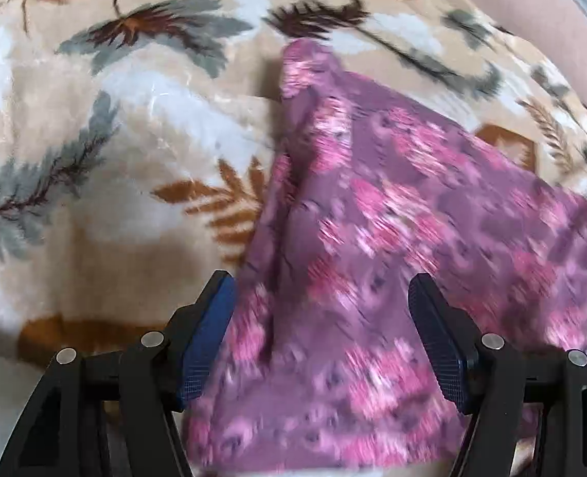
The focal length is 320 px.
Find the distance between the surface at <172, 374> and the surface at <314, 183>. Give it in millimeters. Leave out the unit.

126

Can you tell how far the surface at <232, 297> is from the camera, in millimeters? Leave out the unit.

116

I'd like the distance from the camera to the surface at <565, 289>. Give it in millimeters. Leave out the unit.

225

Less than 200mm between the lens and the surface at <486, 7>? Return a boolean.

false

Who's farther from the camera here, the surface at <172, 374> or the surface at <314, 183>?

surface at <314, 183>

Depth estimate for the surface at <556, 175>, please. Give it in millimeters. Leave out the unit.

354

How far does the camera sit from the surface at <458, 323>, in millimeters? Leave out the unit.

83

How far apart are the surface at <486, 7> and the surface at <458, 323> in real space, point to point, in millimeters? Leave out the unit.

625

